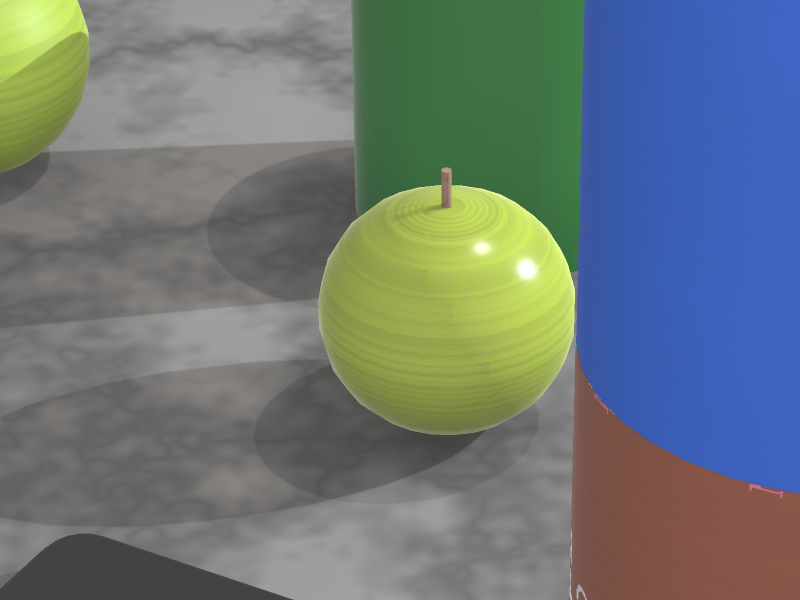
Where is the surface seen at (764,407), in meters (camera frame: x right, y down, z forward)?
(0.054, 0.016, 0.421)

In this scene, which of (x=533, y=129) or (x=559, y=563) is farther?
(x=533, y=129)

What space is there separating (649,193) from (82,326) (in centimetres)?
37.0

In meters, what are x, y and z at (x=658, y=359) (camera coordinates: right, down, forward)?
(0.039, 0.009, 0.430)

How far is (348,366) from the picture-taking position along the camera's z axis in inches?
27.49

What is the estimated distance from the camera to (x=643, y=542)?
0.45m

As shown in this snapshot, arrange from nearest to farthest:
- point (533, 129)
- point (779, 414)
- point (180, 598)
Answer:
point (779, 414) → point (180, 598) → point (533, 129)

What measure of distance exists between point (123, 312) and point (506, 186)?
0.361ft

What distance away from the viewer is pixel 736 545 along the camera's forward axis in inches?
17.16

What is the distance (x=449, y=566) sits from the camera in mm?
671

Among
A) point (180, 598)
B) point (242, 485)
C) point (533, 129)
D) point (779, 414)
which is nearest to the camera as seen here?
point (779, 414)

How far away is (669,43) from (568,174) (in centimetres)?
36.8

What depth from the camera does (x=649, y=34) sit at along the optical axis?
15.98 inches

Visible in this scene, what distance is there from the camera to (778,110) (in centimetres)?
39.6

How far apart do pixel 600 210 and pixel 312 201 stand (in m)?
0.39

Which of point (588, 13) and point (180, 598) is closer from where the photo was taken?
point (588, 13)

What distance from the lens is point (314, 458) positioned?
2.332 feet

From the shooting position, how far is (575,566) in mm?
478

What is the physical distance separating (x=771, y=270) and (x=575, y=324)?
13.98 inches

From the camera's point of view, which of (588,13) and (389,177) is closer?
(588,13)

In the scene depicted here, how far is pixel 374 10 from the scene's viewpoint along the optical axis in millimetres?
763

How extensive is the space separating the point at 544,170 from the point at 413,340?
0.10 metres

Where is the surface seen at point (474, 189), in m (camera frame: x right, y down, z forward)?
(0.019, -0.028, 0.709)
